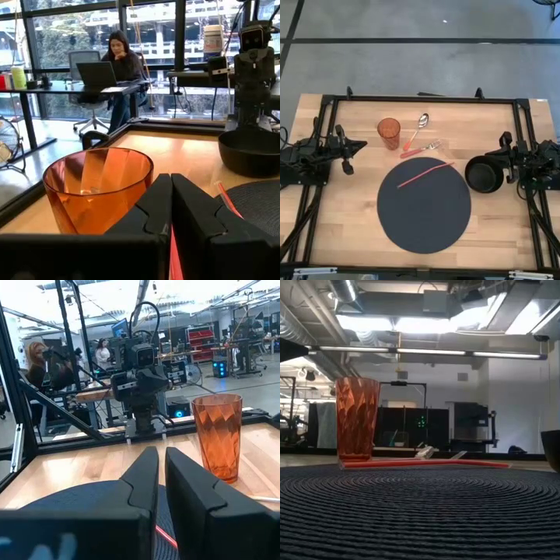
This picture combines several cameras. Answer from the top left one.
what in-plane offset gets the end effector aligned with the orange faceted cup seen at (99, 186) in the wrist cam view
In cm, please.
4.5 cm left / 4.4 cm down.
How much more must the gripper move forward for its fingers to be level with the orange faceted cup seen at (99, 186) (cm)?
Approx. 7.5 cm.
